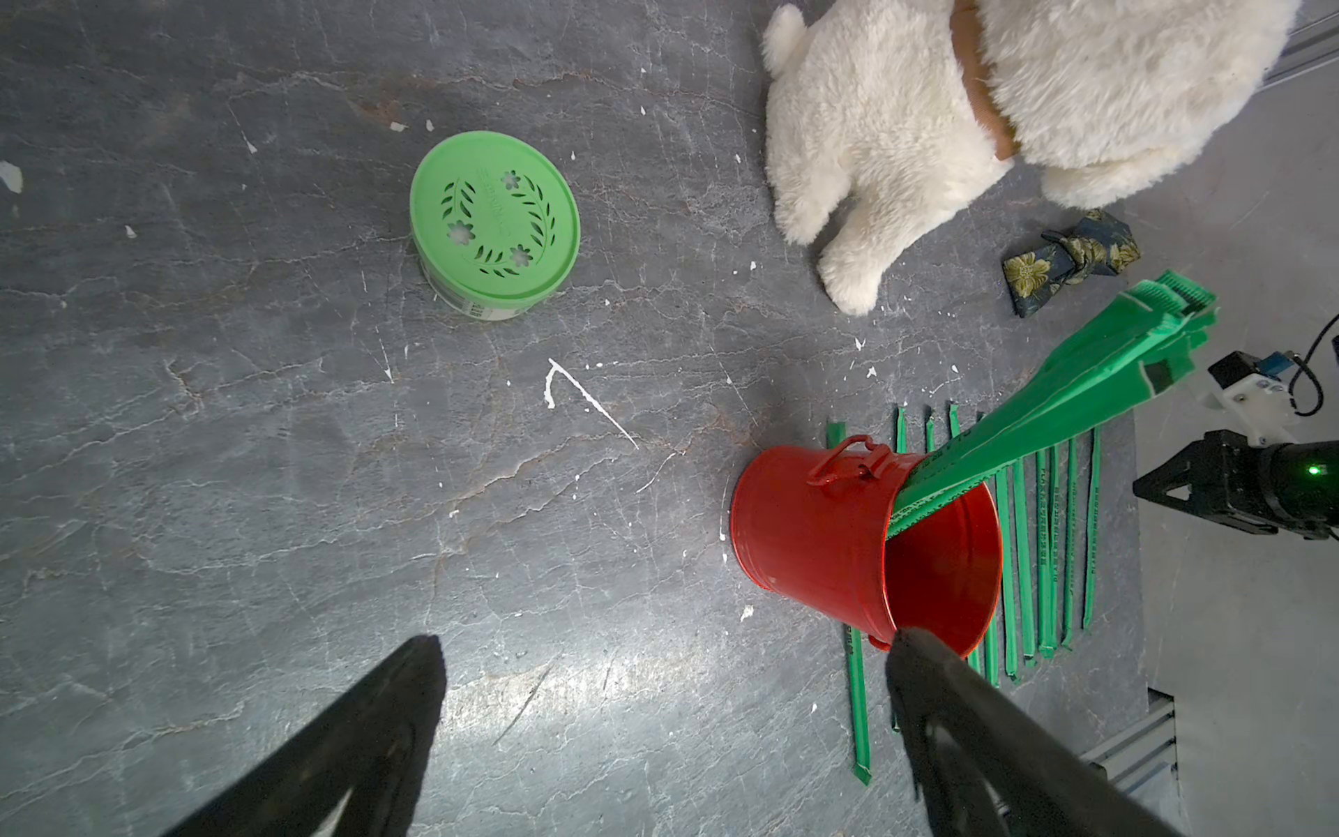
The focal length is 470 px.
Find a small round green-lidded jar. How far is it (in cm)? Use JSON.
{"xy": [495, 219], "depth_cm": 19.4}
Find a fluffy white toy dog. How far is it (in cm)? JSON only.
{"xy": [1118, 79], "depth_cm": 20.6}
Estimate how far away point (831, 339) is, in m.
0.35
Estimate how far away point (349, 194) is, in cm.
21.3
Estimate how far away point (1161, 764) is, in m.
0.58
